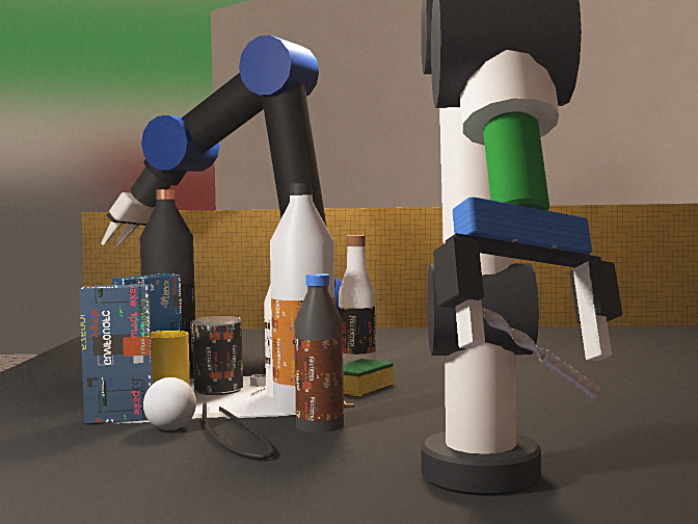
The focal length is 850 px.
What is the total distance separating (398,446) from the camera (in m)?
1.004

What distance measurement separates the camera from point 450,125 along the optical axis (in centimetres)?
88.8

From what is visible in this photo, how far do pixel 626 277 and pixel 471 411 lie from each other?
115.0cm

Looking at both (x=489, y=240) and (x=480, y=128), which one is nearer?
(x=489, y=240)

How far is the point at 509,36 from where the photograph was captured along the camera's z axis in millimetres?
623

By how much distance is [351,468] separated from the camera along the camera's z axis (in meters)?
0.926

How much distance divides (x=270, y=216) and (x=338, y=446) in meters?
0.967

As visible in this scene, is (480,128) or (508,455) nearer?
(480,128)

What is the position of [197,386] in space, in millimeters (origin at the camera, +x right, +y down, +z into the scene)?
(-227, 186, 1278)

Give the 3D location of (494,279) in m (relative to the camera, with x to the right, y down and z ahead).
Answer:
(0.145, 0.017, 0.846)

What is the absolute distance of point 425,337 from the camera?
5.841ft

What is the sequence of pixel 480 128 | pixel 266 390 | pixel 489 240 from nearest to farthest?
pixel 489 240 < pixel 480 128 < pixel 266 390

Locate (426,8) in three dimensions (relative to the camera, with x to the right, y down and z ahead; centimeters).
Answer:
(8.0, -26.3, 88.4)

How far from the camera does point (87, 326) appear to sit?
110.9 cm

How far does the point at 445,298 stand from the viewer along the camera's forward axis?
566mm

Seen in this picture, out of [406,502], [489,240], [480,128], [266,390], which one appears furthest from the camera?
[266,390]

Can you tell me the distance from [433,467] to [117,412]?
1.546 ft

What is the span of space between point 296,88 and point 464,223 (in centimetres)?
97.1

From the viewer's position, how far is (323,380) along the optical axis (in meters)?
1.065

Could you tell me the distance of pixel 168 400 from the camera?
1.058 meters

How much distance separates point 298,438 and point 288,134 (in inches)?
24.72

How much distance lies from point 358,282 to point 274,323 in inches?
10.03

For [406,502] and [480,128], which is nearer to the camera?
[480,128]
